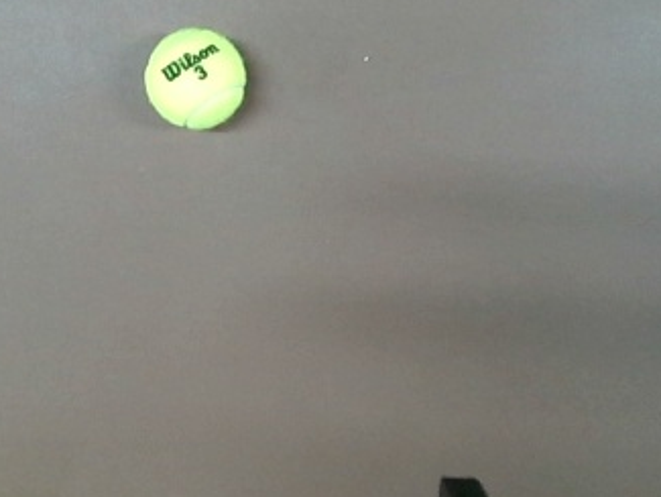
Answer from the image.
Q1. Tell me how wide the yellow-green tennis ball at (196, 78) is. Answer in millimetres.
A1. Roughly 70 mm.

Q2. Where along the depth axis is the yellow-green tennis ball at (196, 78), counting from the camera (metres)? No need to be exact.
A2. About 0.52 m.

